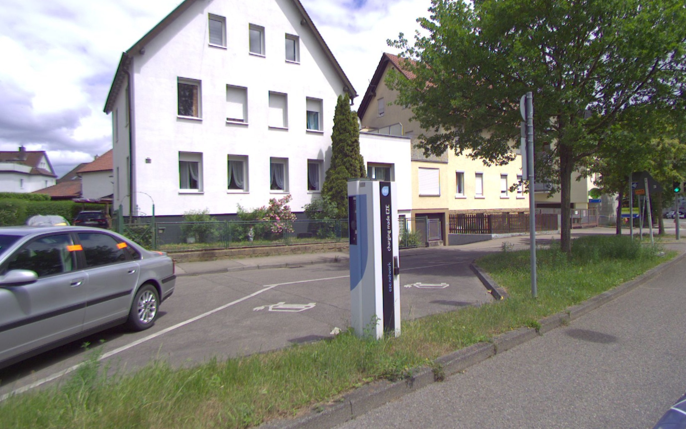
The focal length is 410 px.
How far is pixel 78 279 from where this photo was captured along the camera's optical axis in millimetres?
4528

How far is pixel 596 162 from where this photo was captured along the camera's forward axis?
63.2 feet

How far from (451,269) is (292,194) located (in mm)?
10113

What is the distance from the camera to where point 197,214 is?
1607 centimetres

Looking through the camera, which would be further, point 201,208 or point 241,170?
point 241,170

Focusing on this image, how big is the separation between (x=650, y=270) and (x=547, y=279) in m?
2.97

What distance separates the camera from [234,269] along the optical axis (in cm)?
1293

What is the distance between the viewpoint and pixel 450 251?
17.9m

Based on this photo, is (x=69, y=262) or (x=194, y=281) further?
(x=194, y=281)

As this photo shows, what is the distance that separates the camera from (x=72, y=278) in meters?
4.43

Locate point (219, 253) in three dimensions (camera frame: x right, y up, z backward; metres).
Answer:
(-4.34, -1.30, -14.60)

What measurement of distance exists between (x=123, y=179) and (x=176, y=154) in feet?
14.1

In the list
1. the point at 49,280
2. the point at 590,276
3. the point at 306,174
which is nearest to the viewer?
the point at 49,280

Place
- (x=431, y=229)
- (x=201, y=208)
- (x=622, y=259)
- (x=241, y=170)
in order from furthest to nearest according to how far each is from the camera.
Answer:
(x=431, y=229)
(x=241, y=170)
(x=201, y=208)
(x=622, y=259)

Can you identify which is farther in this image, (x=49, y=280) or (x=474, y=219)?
(x=474, y=219)

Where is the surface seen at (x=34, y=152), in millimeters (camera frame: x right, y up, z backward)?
(-46825, 9103, -63277)

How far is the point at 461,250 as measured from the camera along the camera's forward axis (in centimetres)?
1802

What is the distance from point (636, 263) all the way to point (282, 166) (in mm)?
14560

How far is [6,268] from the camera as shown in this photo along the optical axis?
12.6 ft

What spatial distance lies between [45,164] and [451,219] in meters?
66.7

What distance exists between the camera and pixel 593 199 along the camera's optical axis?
39.3m

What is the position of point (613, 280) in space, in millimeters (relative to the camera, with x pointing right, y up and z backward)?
(4959, -1169, -7376)

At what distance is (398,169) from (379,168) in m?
1.09
